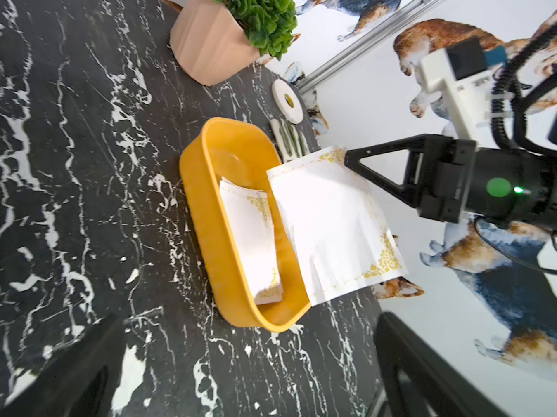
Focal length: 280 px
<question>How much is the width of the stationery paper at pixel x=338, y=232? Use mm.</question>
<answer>97</answer>
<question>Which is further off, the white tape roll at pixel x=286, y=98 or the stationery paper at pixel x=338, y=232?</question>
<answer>white tape roll</answer>
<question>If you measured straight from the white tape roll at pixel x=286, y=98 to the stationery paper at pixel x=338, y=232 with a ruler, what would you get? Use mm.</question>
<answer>506</answer>
